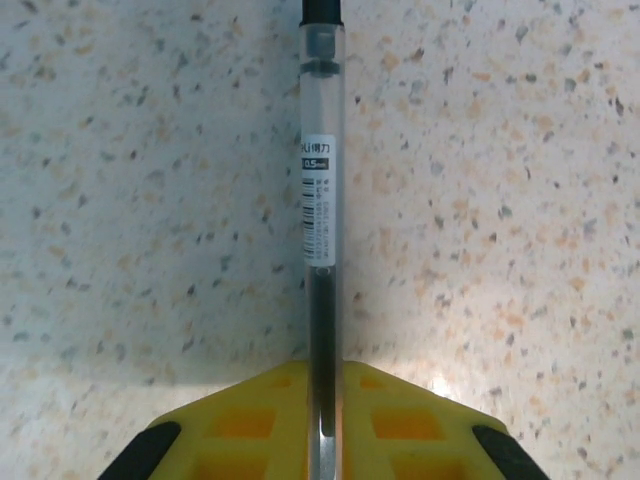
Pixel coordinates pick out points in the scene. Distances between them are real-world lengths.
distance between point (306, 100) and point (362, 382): 5.6 cm
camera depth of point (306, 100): 7.3 cm
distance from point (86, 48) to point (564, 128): 10.9 cm
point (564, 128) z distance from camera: 9.3 cm
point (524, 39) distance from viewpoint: 8.8 cm
